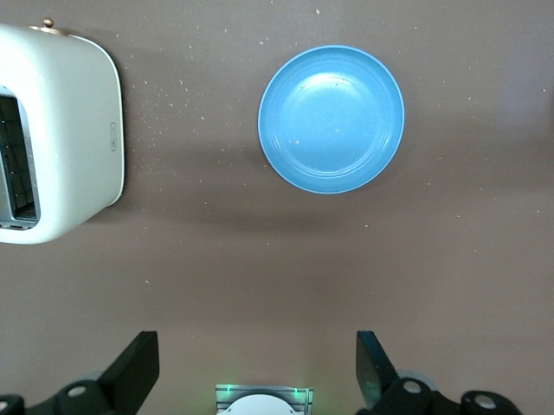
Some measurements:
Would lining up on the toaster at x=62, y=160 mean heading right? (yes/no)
No

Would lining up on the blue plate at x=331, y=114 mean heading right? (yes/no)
Yes

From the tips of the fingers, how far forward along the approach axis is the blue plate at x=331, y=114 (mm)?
321 mm

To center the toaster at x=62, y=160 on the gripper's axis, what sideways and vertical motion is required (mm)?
215 mm to the left; 99 mm up

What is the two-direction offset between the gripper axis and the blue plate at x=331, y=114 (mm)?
82 mm to the right; 170 mm up

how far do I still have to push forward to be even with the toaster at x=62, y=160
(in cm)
18.8 cm

